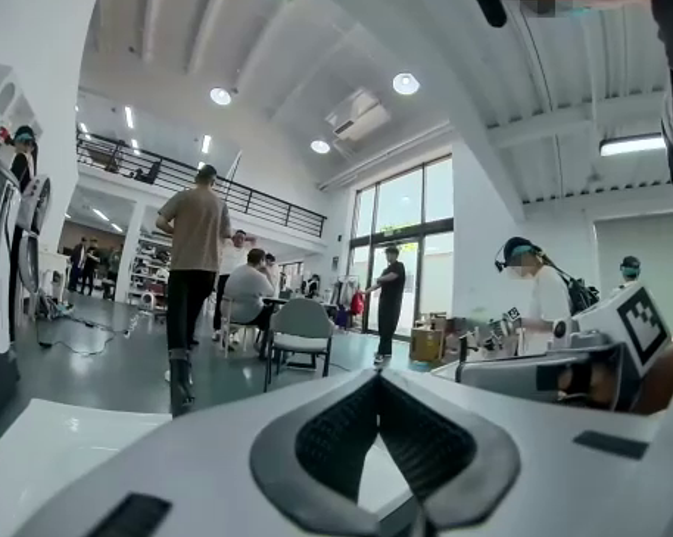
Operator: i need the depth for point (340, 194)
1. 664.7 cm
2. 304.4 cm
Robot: 1.
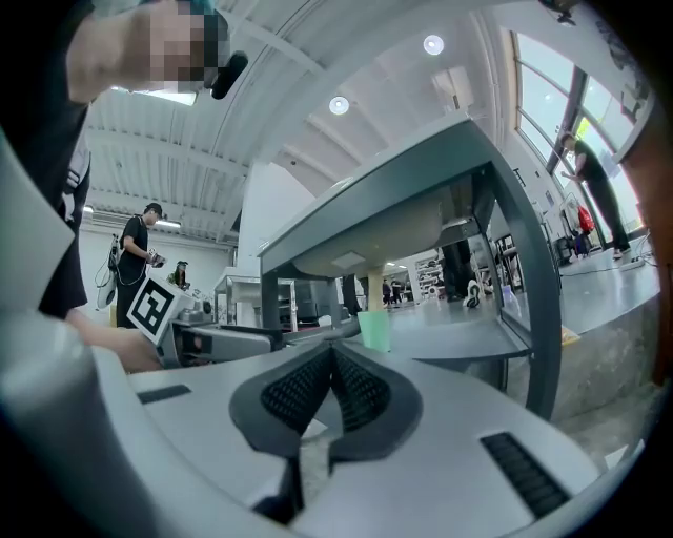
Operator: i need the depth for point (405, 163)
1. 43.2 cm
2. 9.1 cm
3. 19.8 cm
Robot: 3.
